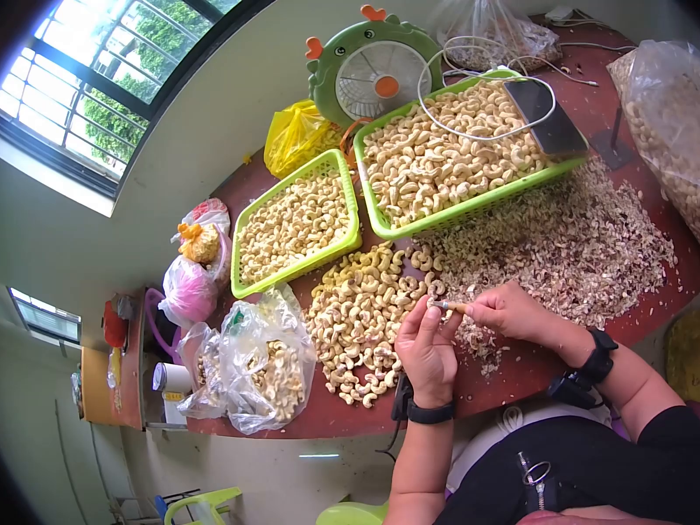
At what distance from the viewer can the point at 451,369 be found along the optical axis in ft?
0.951

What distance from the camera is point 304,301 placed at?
1.762ft

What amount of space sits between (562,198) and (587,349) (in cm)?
21.4

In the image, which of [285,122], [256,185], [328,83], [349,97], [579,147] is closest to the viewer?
[579,147]

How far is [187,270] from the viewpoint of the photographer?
61.1 centimetres

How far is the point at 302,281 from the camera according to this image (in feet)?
1.814

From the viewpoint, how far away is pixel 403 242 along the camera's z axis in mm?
457

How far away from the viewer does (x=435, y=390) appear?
0.929 ft

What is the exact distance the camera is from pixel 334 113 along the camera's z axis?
456 mm

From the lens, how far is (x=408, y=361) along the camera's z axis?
29.6cm

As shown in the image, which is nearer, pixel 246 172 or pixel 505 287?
pixel 505 287

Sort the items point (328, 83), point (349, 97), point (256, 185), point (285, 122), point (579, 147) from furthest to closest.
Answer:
point (256, 185)
point (285, 122)
point (349, 97)
point (328, 83)
point (579, 147)

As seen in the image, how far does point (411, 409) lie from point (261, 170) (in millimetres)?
841

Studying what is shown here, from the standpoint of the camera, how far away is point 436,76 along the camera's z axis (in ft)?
1.368

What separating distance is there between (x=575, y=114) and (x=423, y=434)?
628 millimetres

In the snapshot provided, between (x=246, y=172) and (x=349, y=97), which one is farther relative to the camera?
(x=246, y=172)

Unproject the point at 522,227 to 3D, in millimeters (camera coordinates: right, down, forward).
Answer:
(247, -53, 328)

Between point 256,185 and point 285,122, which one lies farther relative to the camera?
point 256,185

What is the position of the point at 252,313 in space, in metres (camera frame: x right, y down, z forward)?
(-0.154, 0.078, 0.401)

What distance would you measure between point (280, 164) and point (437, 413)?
2.014 ft

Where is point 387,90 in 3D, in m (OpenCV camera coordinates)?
(0.064, -0.325, 0.427)

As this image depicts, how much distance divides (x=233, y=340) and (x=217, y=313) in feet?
1.046

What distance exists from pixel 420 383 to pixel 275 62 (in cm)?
260.7
